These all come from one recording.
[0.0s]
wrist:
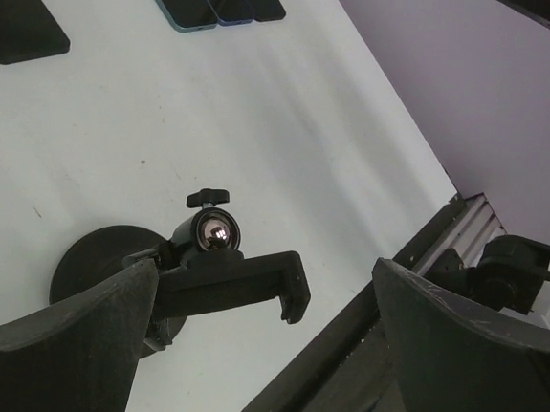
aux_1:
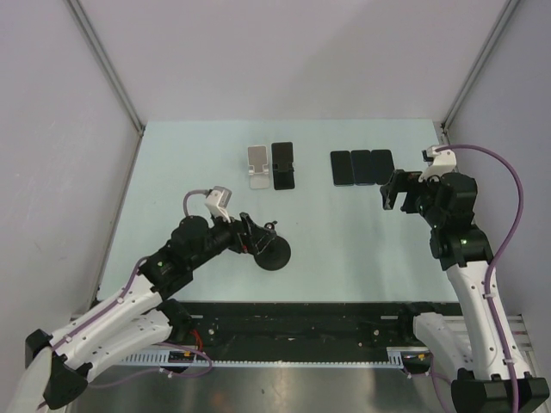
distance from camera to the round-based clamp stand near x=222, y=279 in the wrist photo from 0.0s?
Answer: Roughly 15.9 cm
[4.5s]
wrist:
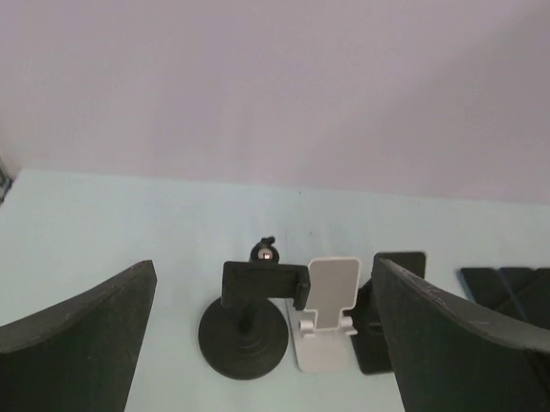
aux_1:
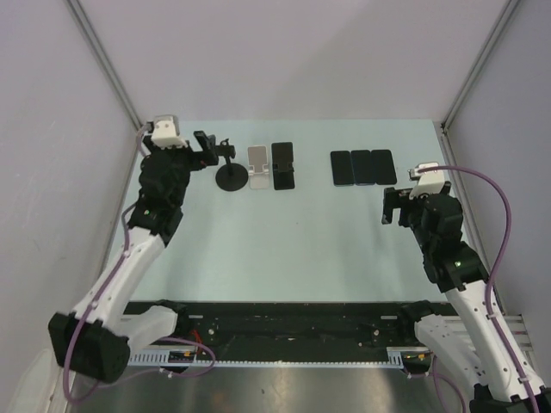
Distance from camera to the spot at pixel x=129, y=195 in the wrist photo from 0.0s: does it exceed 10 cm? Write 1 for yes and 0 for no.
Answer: 1
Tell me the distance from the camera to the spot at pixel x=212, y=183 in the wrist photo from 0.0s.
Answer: Roughly 40.0 cm
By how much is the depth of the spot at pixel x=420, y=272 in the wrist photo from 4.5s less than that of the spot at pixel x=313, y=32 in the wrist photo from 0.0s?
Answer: 17.9 cm
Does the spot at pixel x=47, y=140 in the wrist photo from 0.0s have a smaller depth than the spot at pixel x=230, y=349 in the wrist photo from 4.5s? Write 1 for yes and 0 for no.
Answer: 1
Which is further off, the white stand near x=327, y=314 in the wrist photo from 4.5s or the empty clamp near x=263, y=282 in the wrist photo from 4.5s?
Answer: The white stand
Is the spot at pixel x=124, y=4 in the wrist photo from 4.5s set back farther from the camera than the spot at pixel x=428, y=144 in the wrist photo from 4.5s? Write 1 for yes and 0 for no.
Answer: 0
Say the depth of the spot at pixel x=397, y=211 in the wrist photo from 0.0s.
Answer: Roughly 57.1 cm
